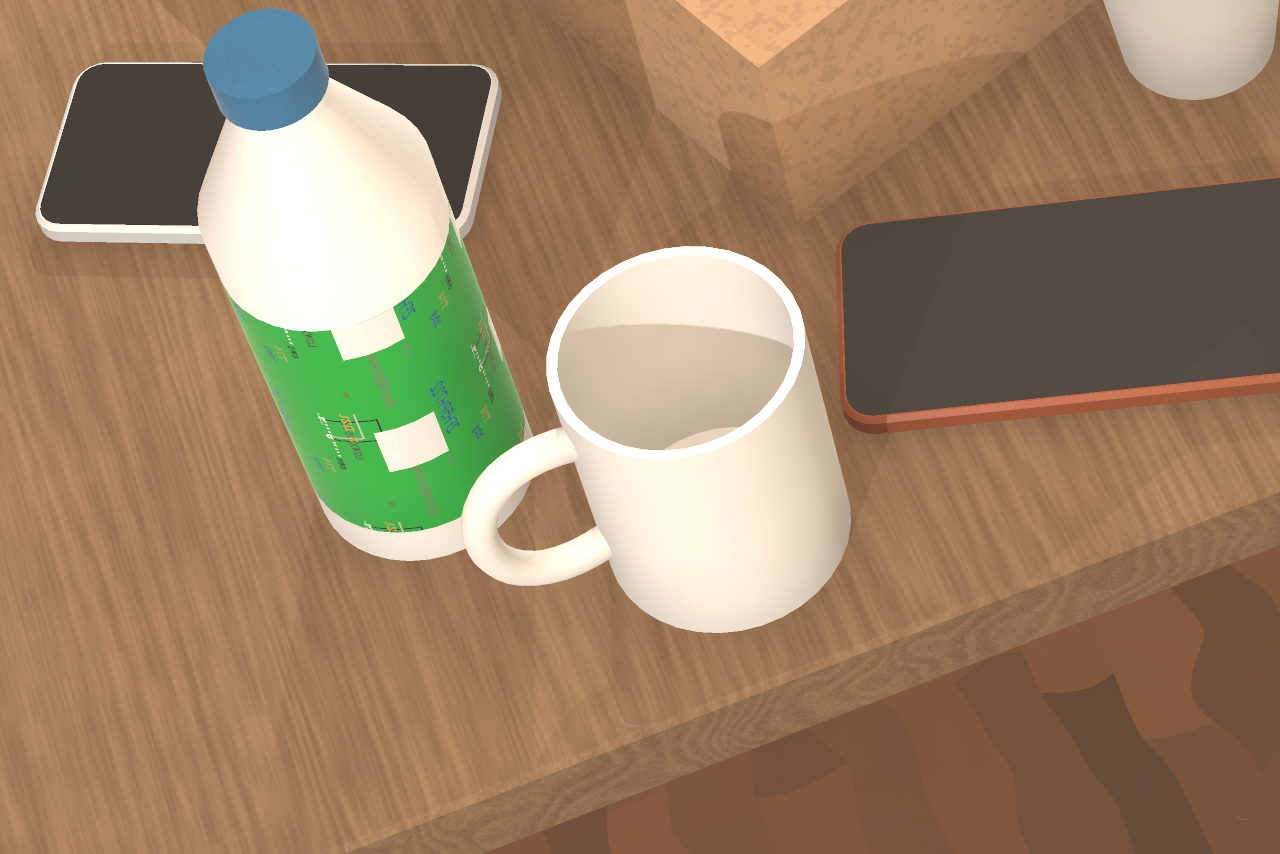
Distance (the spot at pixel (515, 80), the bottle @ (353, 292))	21.6 cm.
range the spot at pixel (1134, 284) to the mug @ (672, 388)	13.8 cm.
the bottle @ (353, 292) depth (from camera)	107.3 cm.
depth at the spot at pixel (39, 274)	126.4 cm.
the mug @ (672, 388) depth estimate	115.7 cm.
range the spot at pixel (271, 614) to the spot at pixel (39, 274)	15.8 cm.
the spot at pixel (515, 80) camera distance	127.3 cm.
